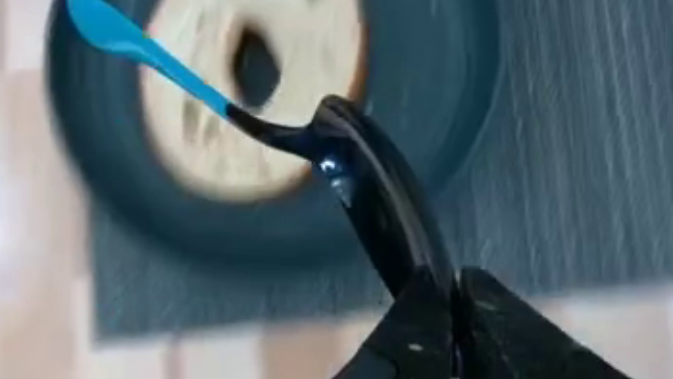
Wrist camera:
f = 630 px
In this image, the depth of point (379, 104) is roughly 26.4 cm.
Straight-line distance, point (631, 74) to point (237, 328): 20.1 cm.
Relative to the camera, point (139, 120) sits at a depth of 27.7 cm.
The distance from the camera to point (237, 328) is 27.9 cm.
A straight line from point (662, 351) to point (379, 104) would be 15.3 cm long.
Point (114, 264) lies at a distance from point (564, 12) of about 22.9 cm.
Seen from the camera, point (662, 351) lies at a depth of 23.9 cm.
